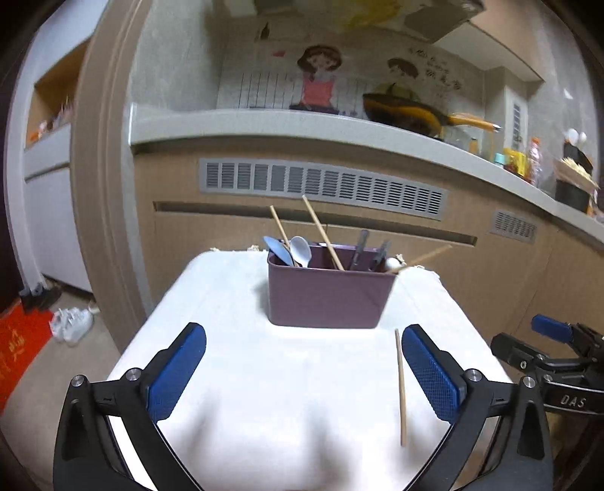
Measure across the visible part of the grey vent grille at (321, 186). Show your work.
Actual size ≈ 7.9 cm
Opposite edges: (320, 200), (325, 164)
Apparent size = √((325 - 320)² + (200 - 164)²) = 36 px
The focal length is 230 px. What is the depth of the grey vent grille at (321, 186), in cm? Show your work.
Distance = focal length × actual size / apparent size = 230 × 7.9 / 36 = 50.5 cm
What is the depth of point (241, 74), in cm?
79.6
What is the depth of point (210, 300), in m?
0.370
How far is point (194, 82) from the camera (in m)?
0.607
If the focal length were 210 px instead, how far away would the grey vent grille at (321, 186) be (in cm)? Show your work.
Distance = focal length × actual size / apparent size = 210 × 7.9 / 36 = 46.1 cm
